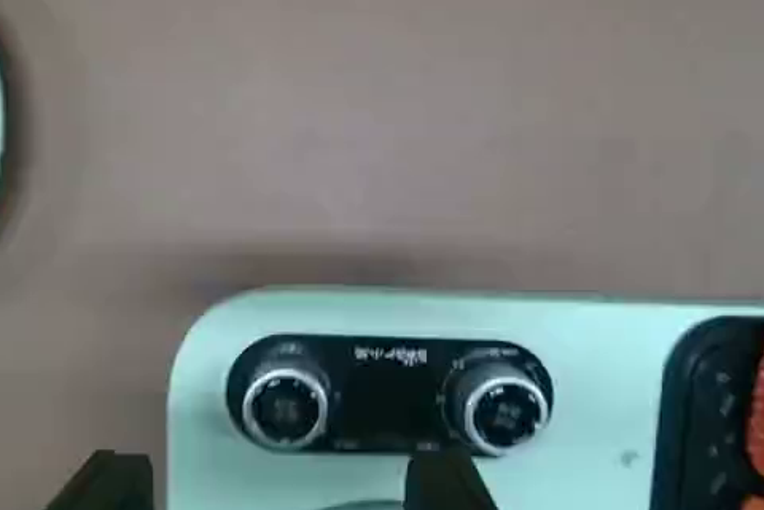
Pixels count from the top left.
Operator: Could you tell me whether the small round knob at pixel (500, 407) would fit into a gap 0.02 m wide? (yes/no)
Robot: No
